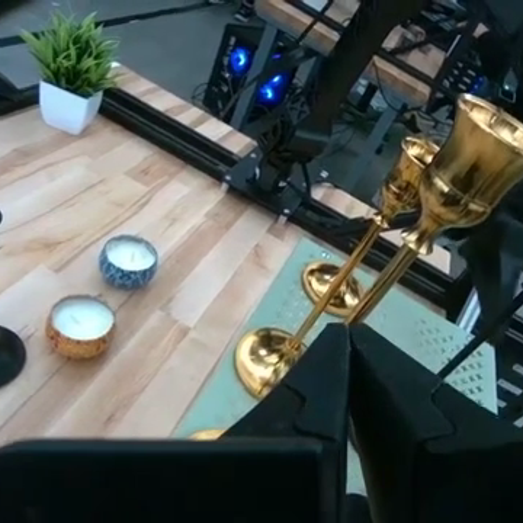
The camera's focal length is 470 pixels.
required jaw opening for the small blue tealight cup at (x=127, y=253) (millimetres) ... 64
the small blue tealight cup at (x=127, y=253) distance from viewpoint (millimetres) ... 555
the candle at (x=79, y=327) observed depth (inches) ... 18
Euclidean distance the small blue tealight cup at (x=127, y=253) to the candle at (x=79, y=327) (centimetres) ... 12
